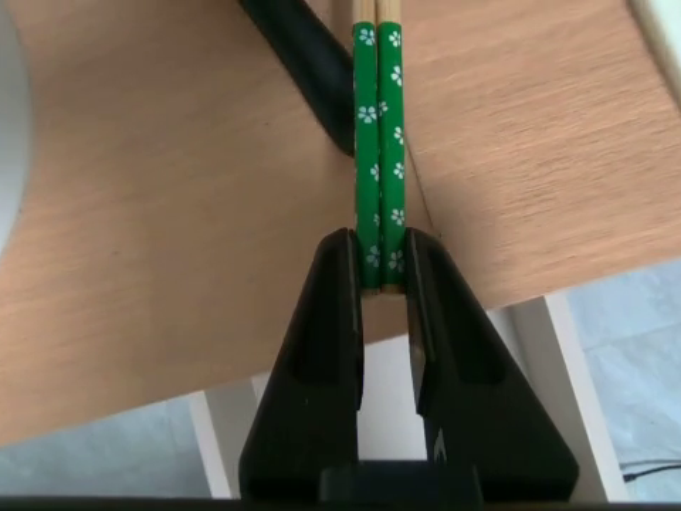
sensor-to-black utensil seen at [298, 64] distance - 6.3 in.
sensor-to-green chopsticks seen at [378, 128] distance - 5.3 in.
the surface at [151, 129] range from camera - 6.8 in.
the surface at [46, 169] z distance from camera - 6.8 in.
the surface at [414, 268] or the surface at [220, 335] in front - The surface at [414, 268].
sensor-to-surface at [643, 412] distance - 35.2 in.
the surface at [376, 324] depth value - 6.1 in.
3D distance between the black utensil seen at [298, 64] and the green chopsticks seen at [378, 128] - 1.8 in.
